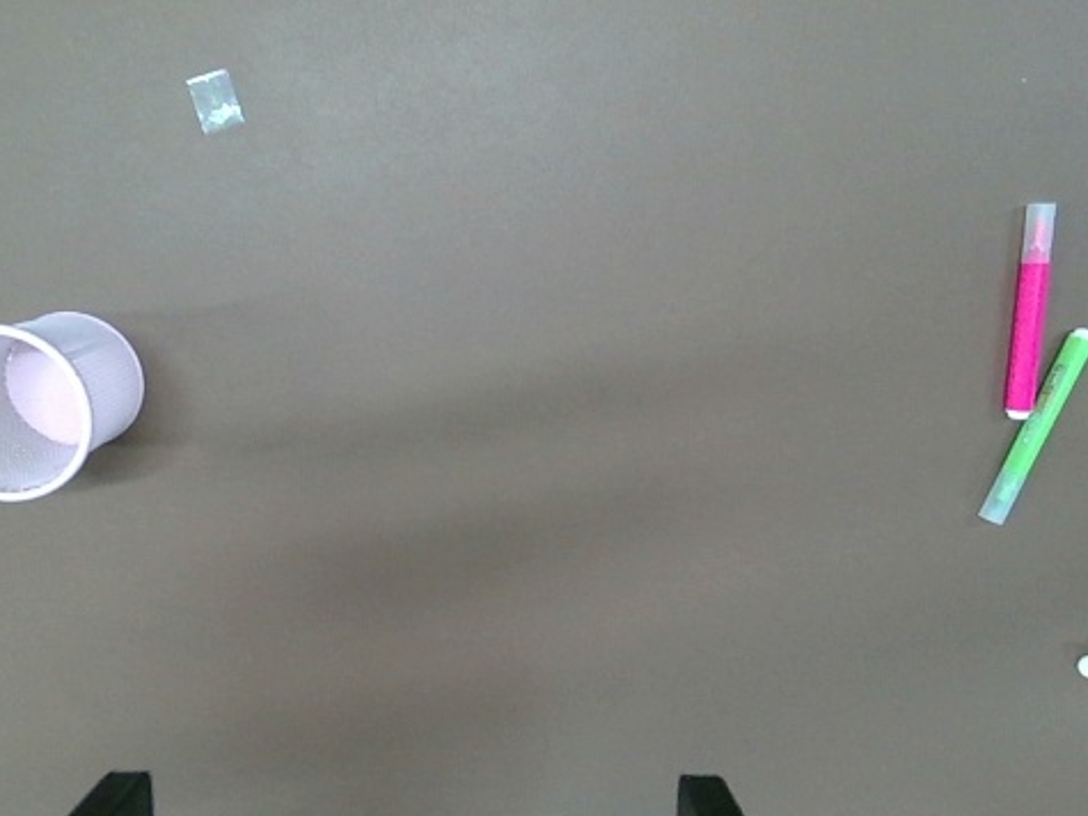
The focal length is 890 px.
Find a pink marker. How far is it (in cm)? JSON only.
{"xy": [1027, 310], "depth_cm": 53.3}
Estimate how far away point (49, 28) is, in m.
0.481
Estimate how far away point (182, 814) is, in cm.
60.9
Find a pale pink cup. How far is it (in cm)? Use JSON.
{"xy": [21, 402], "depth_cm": 52.5}
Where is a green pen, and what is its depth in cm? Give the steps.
Position in the image: (1036, 425)
Endpoints: (989, 521), (1085, 329)
Apparent size = √((1085 − 989)² + (521 − 329)²) = 215 px
True size ≈ 13.0 cm
Depth = focal length × true size ÷ apparent size = 890 × 13.0 ÷ 215 = 53.8 cm
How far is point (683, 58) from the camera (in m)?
0.498
